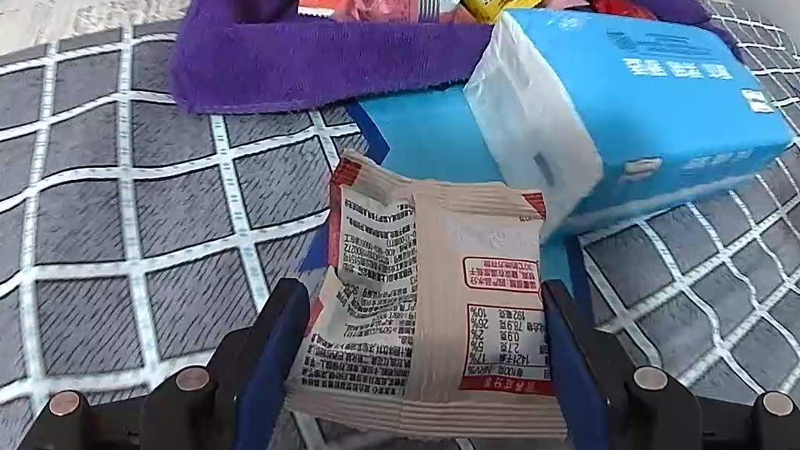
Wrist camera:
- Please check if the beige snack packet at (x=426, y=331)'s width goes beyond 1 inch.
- Yep.
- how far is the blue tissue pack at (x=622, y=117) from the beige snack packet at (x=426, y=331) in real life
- 4.1 inches.
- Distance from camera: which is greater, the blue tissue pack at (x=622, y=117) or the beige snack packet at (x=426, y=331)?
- The blue tissue pack.
